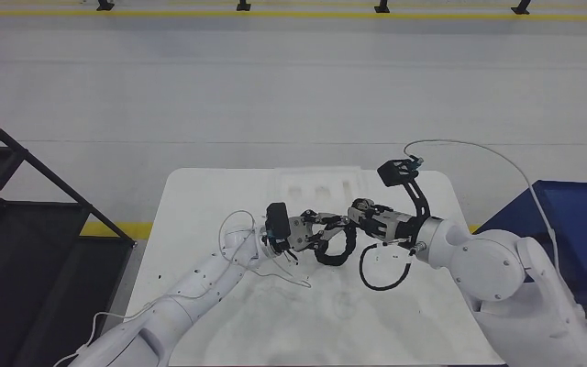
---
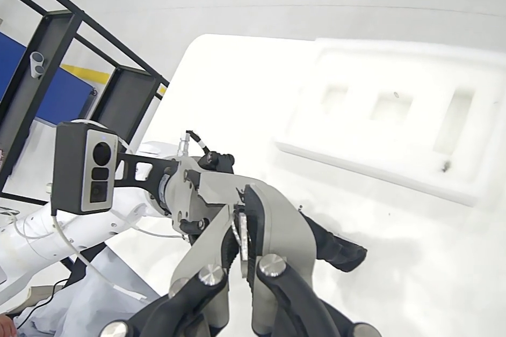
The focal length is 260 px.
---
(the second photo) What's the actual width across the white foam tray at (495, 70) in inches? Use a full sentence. Measured across, the white foam tray at (495, 70) comes to 11.7in.
